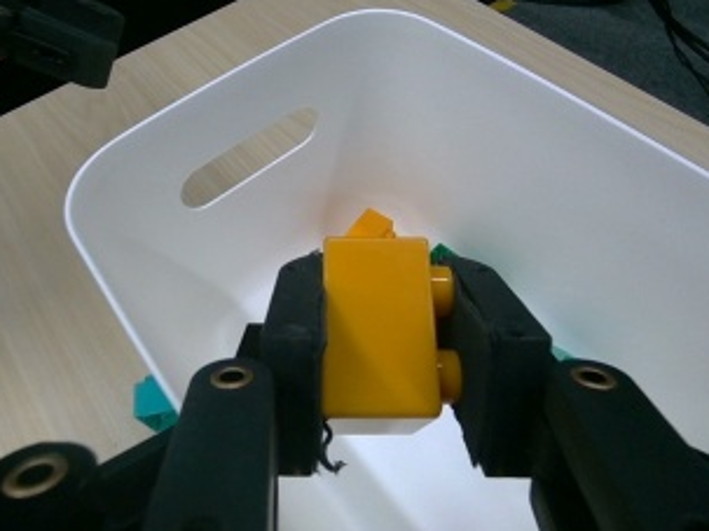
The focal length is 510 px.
**Question:** Which has the lower depth value, the yellow block near 377,333 or the surface at 686,125?
[A] the yellow block near 377,333 [B] the surface at 686,125
**Answer:** [A]

**Question:** Give me the range from the camera to the white bin near 134,272.
[A] 0.120 m [B] 0.224 m
**Answer:** [B]

**Question:** Which sits closer to the camera, the surface at 408,235 or the surface at 569,78, in this frame?
[A] the surface at 569,78 [B] the surface at 408,235
**Answer:** [B]

**Question:** what depth is the surface at 104,349 at
[A] 0.312 m [B] 0.153 m [C] 0.638 m
**Answer:** [A]

**Question:** how far is the yellow block near 377,333 from the white bin near 134,272 in real life
[A] 0.097 m [B] 0.168 m
**Answer:** [B]

